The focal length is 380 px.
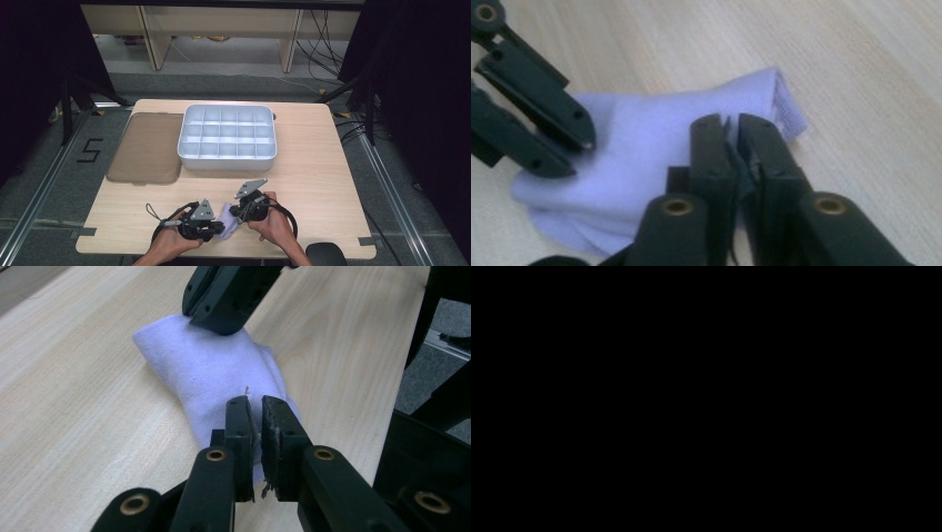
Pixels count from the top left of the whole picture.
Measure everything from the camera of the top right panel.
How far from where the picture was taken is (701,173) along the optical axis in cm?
7.1

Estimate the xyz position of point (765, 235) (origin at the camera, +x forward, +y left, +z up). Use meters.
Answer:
(0.071, -0.011, -0.019)

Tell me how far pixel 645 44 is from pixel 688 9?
0.082 feet

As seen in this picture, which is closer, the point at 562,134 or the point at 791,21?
the point at 562,134

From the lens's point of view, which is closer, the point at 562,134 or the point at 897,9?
the point at 562,134

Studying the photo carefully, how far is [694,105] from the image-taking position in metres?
0.103

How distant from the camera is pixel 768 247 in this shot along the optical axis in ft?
0.234

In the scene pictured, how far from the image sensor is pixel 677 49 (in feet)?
0.518

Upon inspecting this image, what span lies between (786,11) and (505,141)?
0.393ft

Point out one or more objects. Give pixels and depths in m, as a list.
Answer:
- cloth (658, 138): 0.101 m
- table (864, 68): 0.148 m

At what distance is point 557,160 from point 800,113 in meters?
0.084

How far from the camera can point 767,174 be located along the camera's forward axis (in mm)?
69

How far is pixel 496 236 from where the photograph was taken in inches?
5.38

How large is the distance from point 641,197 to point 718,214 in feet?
0.106

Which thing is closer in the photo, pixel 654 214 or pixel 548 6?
pixel 654 214

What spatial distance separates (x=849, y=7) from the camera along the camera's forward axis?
158 millimetres

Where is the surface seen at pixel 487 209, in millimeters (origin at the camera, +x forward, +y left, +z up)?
(140, 83, -29)

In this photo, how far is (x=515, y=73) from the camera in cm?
9.9
